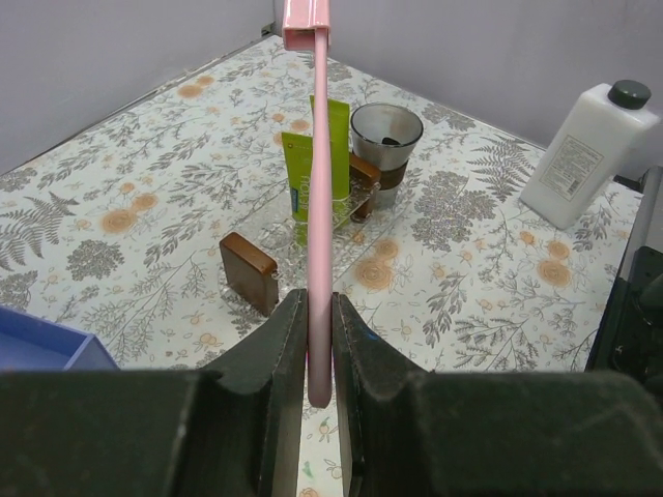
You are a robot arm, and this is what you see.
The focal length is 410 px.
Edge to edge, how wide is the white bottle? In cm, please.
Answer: Approximately 7.8 cm
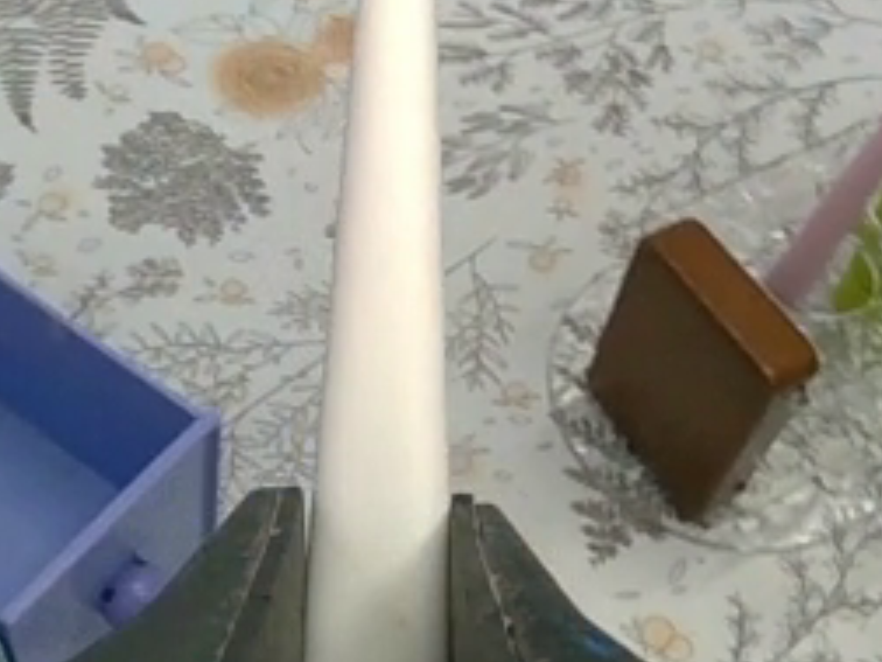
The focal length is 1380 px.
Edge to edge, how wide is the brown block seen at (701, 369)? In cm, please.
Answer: Approximately 6.2 cm
